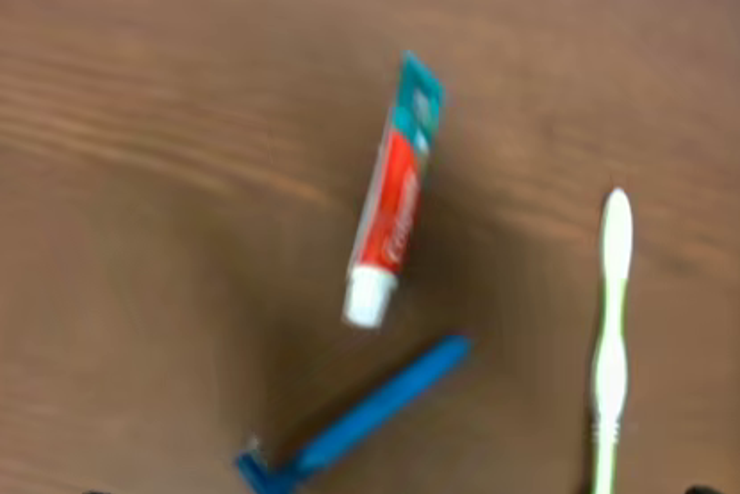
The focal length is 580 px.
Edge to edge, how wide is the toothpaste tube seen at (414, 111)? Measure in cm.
I'd estimate 2.3 centimeters.
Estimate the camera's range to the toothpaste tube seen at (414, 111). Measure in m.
0.296 meters from the camera.
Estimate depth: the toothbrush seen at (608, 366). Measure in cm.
27.8 centimeters from the camera.
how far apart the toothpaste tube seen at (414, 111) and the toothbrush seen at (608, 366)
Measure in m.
Close to 0.160 meters.
